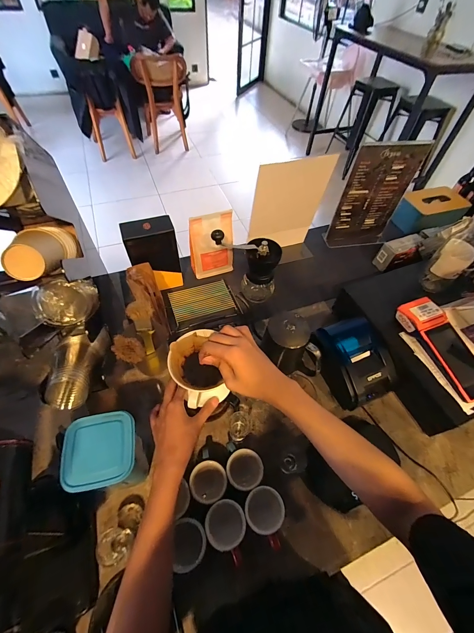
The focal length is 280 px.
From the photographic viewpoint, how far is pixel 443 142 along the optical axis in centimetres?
200.5

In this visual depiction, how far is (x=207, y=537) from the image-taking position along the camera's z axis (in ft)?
1.386

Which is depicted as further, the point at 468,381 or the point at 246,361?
the point at 468,381

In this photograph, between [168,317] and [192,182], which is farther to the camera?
[192,182]

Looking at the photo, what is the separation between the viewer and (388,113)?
86.55 inches

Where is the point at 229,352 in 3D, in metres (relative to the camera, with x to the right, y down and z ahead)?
(-0.010, 0.051, 0.392)

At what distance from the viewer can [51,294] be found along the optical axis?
20.29 inches

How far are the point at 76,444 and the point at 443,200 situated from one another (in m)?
1.224

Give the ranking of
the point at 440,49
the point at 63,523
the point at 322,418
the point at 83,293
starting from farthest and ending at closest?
the point at 440,49, the point at 83,293, the point at 63,523, the point at 322,418

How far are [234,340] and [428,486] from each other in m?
0.473

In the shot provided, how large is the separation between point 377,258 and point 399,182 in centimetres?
21.5

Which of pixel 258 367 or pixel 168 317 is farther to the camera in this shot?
pixel 168 317

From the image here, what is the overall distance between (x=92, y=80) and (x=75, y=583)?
288.6 centimetres

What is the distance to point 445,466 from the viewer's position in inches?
21.07

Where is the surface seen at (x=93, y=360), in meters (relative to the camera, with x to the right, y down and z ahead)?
(-0.264, 0.081, 0.505)

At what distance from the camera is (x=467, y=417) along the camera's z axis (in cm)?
50.6

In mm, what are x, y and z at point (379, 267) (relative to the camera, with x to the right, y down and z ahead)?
(440, -150, 847)

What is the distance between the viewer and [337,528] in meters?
0.476

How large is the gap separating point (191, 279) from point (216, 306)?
177mm

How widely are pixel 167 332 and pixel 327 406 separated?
1.338 feet

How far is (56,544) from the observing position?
41.8 cm

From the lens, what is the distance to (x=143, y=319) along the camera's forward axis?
542mm

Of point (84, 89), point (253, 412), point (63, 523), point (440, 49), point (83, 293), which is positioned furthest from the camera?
point (84, 89)
